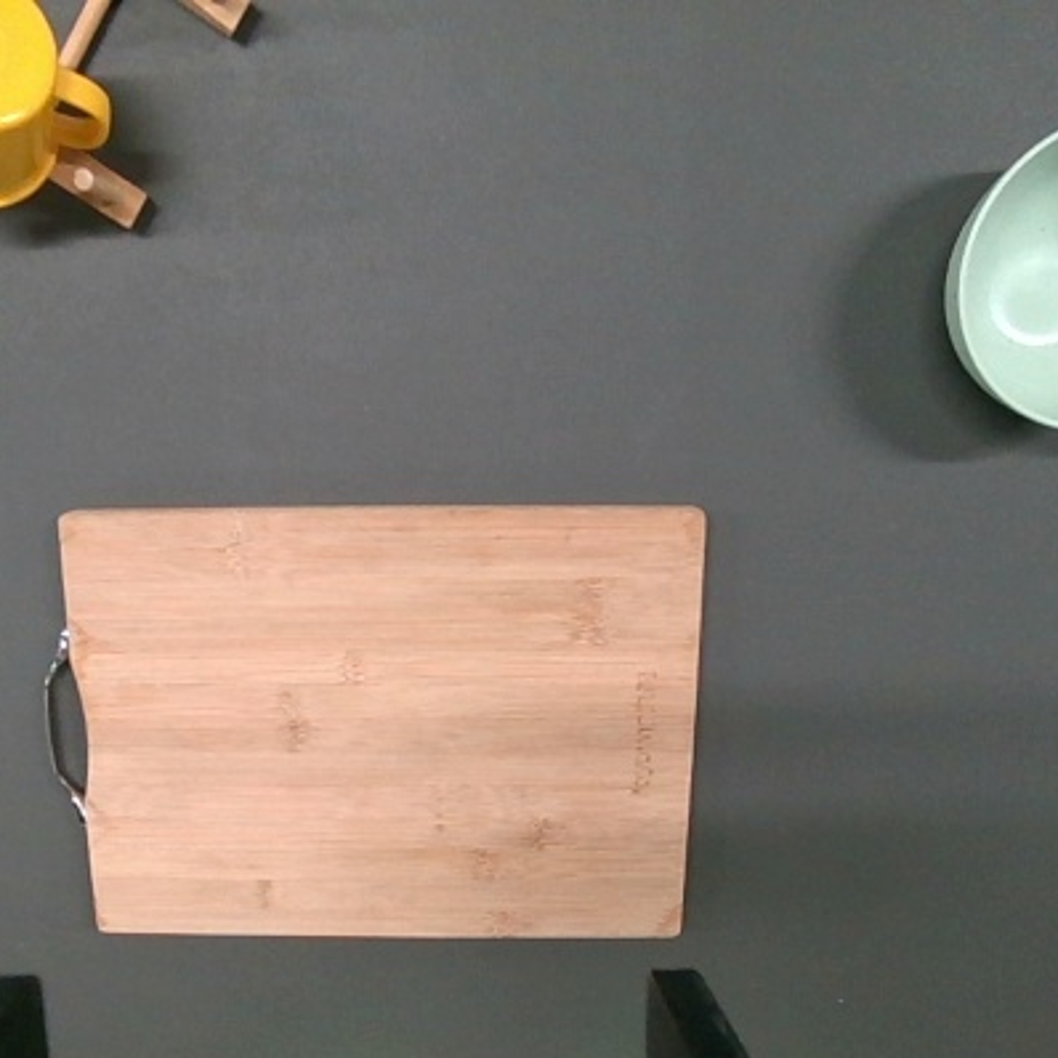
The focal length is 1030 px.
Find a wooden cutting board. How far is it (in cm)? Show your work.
Position in the image: (373, 719)
Endpoints: (86, 721), (692, 721)
Span in pixels = 692 - 86 = 606 px
True span ≈ 32.5 cm
Depth = focal length × true span / span in pixels = 1030 × 32.5 / 606 = 55.2 cm
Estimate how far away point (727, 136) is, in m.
0.490
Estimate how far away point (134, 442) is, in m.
0.530
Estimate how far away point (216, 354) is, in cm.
51.9
